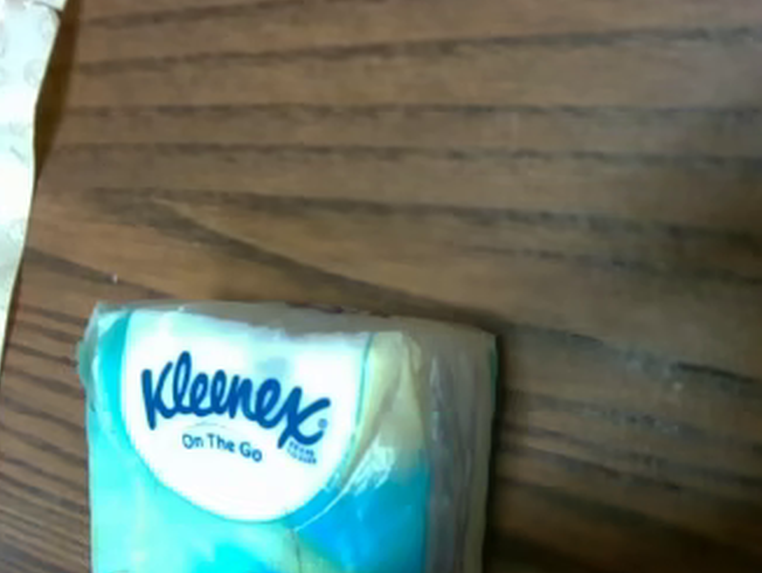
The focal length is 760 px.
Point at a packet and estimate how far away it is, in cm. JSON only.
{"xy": [291, 419], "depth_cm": 8.7}
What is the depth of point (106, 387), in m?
0.102
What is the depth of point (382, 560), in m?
0.085
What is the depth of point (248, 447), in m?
0.089
